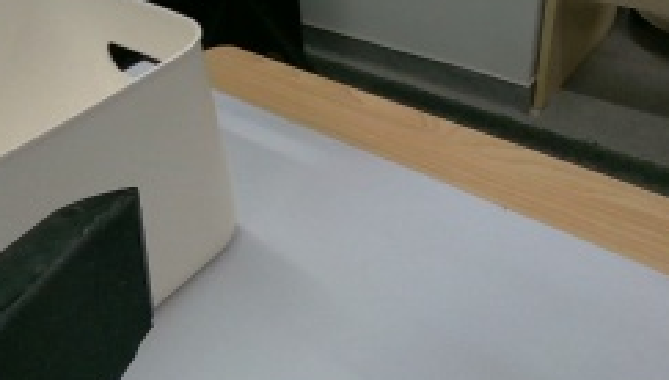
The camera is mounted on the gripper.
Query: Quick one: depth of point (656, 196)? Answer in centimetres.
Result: 42.9
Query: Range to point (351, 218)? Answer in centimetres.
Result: 41.3
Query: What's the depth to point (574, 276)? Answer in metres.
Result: 0.355
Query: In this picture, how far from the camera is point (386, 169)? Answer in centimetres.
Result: 45.1
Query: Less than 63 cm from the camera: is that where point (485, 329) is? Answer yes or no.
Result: Yes
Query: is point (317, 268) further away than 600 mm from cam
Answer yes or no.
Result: No
